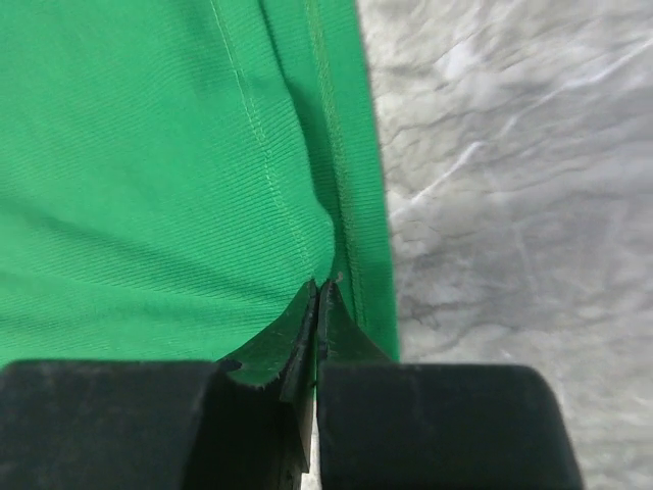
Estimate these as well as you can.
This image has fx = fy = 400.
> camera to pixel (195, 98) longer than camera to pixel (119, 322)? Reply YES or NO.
NO
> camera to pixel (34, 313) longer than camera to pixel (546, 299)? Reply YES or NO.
YES
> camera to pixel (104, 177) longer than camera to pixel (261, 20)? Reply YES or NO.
YES
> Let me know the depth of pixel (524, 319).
approximately 161 mm
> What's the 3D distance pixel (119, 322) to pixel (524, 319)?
approximately 175 mm
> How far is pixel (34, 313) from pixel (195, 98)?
approximately 128 mm
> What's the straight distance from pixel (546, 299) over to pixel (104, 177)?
approximately 183 mm
